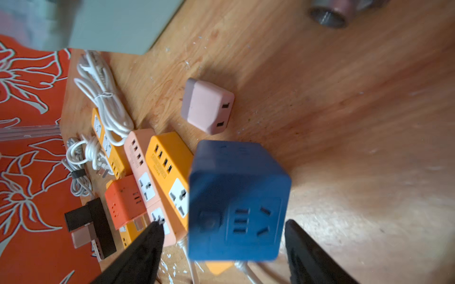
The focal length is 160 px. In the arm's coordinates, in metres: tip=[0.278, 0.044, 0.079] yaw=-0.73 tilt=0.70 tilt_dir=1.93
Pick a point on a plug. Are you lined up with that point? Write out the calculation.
Plug: pixel (207, 102)
Going straight down, the gripper lands at: (223, 229)
Gap right in the picture ~ -0.050 m
Gap up in the picture ~ 0.073 m
Picture right, in the arm's axes = (cos(yaw), sin(yaw)) = (cos(-0.73), sin(-0.73)) = (0.745, -0.667)
Picture up, in the arm's axes = (-sin(yaw), cos(yaw)) = (0.667, 0.745)
Move = gap right * picture right + gap up * picture up = -0.050 * (0.745, -0.667) + 0.073 * (0.667, 0.745) = (0.011, 0.088) m
Goal = tip + move = (0.278, 0.044) + (0.011, 0.088) = (0.289, 0.132) m
Distance to move = sqrt(0.011**2 + 0.088**2) = 0.089 m
Lined up (within 0.02 m)? 0.089 >= 0.02, so no
